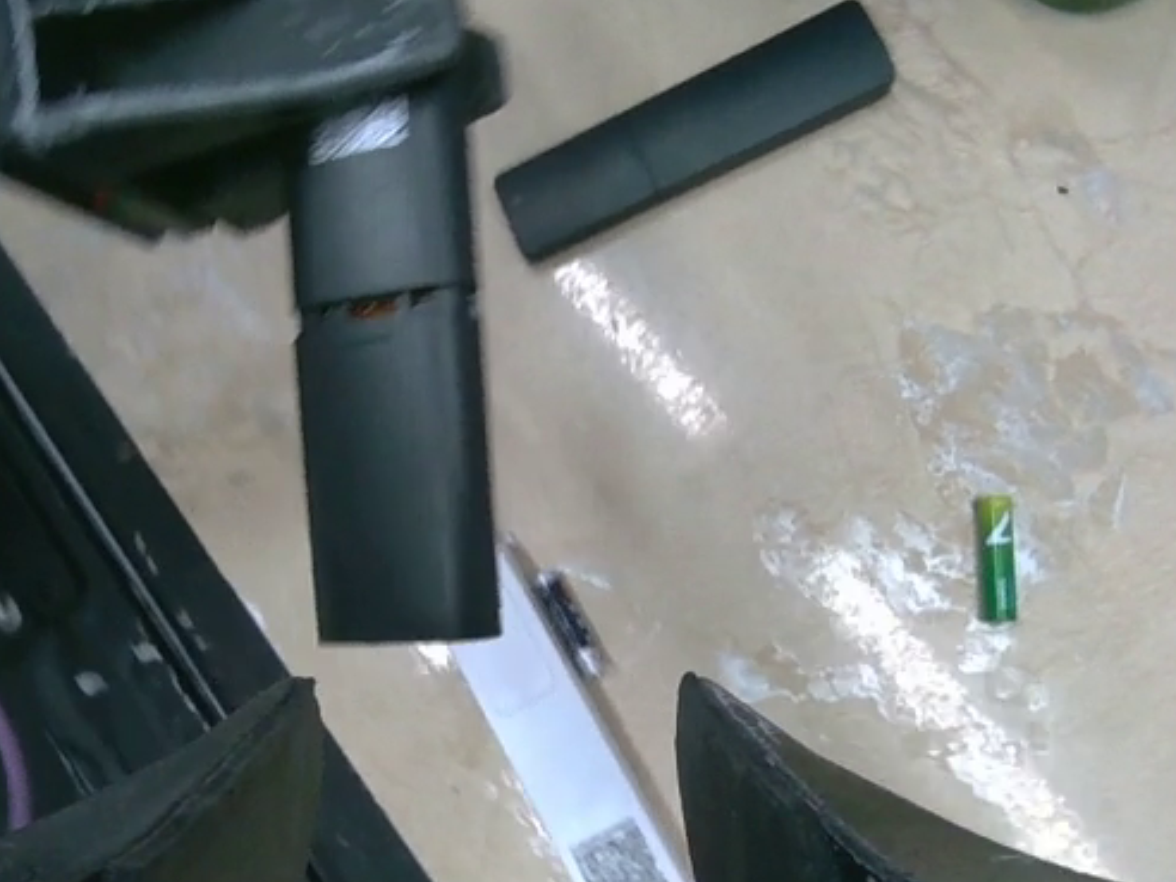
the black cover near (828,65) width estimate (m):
0.04
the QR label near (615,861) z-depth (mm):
323
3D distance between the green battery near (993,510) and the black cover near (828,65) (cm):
17
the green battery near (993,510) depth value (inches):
12
